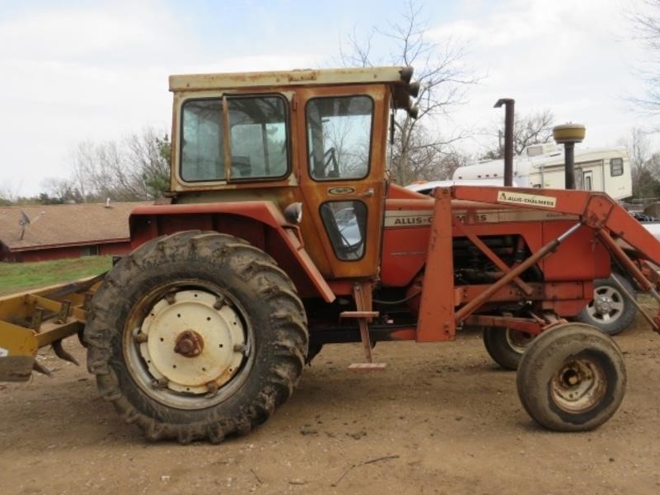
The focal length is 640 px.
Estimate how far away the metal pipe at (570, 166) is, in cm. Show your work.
Edge pixels: (569, 142), (570, 189)
Real size: about 38.5 cm
Size in the image = sqrt((570 - 569)^2 + (189 - 142)^2) = 47 px
Distance = focal length * real size / size in the image = 640 * 38.5 / 47 = 524.3 cm
